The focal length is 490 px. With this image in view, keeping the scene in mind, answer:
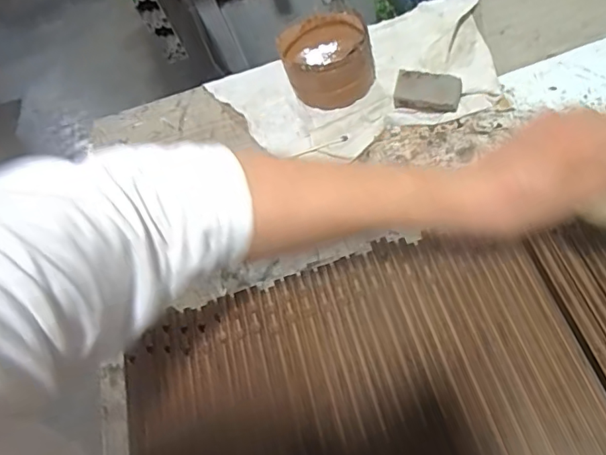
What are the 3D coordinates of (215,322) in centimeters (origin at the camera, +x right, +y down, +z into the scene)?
(-7.1, 8.3, 43.4)

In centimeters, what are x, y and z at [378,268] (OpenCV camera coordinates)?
(6.8, 3.7, 41.9)

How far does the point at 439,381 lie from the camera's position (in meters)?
0.344

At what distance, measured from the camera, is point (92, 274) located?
26.2cm

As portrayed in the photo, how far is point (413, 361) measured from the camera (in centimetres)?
36.0

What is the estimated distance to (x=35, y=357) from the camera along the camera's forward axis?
234 mm

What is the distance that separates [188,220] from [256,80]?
0.433m

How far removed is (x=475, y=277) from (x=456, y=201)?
0.369 ft

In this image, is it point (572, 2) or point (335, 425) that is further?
point (572, 2)

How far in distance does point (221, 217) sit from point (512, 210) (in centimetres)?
17.7

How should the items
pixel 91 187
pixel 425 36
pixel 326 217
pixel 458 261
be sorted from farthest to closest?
pixel 425 36 → pixel 458 261 → pixel 326 217 → pixel 91 187

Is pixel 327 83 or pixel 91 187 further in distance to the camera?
pixel 327 83

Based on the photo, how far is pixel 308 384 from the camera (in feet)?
1.228

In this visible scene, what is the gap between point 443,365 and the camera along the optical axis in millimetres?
350

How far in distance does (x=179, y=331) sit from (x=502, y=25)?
0.527 m

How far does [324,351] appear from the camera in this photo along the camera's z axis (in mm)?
387

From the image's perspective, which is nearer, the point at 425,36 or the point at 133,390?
the point at 133,390

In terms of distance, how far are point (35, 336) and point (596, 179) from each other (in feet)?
1.010

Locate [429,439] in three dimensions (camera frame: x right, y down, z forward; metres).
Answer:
(0.089, 0.151, 0.323)

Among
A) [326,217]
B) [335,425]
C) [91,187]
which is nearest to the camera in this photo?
[91,187]

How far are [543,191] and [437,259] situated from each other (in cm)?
13.4

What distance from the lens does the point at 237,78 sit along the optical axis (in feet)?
2.274

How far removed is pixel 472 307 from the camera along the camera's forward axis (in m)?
0.371
